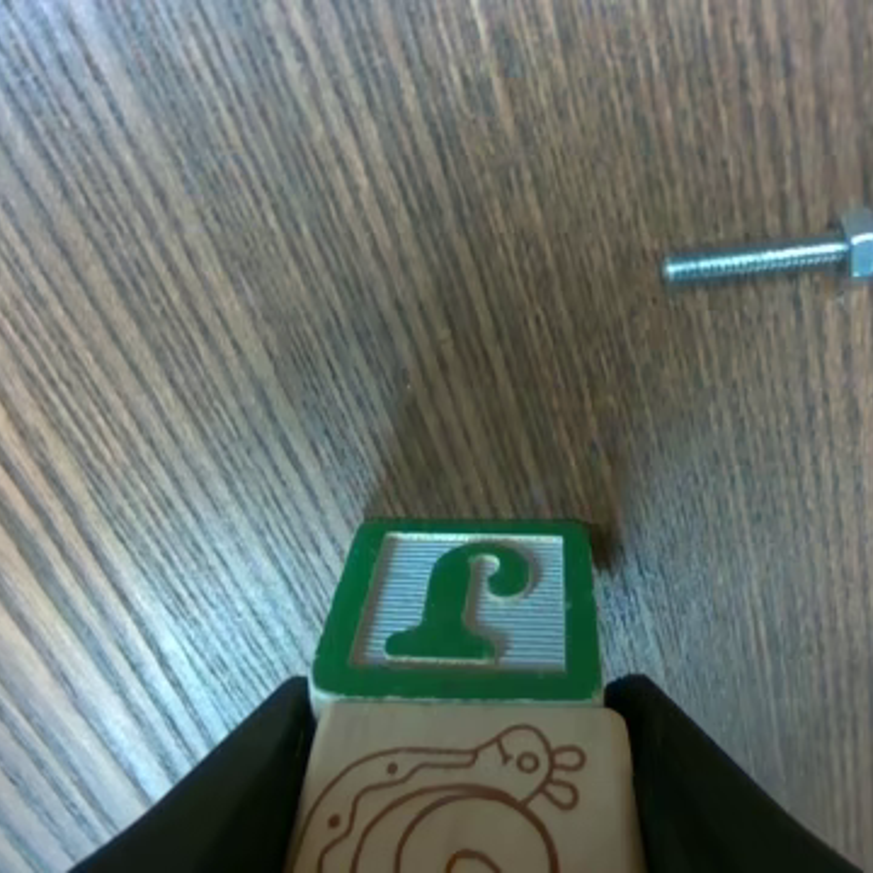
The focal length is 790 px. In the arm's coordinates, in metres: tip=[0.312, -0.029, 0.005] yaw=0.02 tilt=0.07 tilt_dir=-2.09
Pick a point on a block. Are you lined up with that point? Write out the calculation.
Block: at (452, 786)
Going straight down, the gripper lands at: (474, 612)
Gap right in the image ≈ 0.000 m
Gap up in the image ≈ 0.015 m (measured in the arm's xy plane; from this camera angle, the point appears below the landing spot)
Image right, in the arm's axes = (cos(yaw), sin(yaw)) = (cos(0.02), sin(0.02)) = (1.000, 0.020)
Image up, in the arm's axes = (-sin(yaw), cos(yaw)) = (-0.020, 1.000)
Move = gap right × image right + gap up × image up = 0.000 × (1.000, 0.020) + 0.015 × (-0.020, 1.000) = (0.000, 0.015) m
Goal = tip + move = (0.312, -0.029) + (0.000, 0.015) = (0.312, -0.014) m
Length of the move = √(0.000² + 0.015²) = 0.015 m
Lined up (within 0.02 m)? 0.015 < 0.02, so yes
